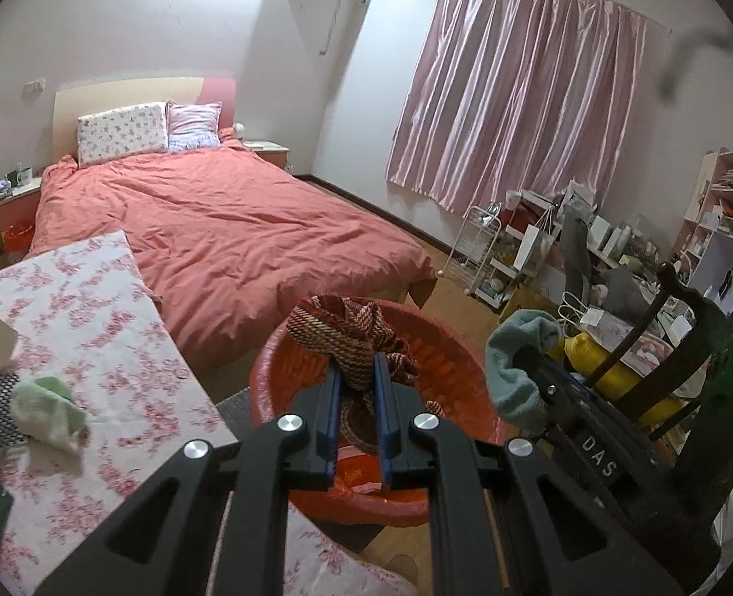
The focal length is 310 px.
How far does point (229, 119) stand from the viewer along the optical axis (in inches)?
78.21

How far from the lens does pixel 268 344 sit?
0.303m

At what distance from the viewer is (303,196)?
140.7cm

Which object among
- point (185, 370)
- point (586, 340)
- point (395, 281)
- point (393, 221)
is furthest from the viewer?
point (393, 221)

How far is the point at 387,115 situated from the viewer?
2447mm

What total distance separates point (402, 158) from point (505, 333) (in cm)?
261.8

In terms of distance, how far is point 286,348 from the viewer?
33.1cm

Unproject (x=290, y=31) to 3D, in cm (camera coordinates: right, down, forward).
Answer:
(-67.2, -239.8, 190.3)

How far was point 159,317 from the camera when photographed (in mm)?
268

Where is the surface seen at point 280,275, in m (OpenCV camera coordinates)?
(-0.235, -0.062, 0.816)

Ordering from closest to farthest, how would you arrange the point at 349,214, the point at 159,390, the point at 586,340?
the point at 159,390
the point at 586,340
the point at 349,214

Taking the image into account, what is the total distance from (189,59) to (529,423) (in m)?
2.697

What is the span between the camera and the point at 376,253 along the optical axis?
43.18 inches

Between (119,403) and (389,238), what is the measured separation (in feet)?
3.759

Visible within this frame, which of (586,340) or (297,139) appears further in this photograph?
(297,139)

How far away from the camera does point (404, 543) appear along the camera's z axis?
730 mm

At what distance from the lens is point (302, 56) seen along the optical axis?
7.137ft

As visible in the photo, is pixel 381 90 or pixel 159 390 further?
pixel 381 90

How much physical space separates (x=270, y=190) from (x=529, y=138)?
177.2 centimetres

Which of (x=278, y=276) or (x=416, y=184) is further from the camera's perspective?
(x=416, y=184)

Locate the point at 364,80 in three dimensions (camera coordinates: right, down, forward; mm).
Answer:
(-12, -2116, 2440)

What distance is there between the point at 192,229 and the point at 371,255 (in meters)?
0.648

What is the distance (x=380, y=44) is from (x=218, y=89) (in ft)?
5.196
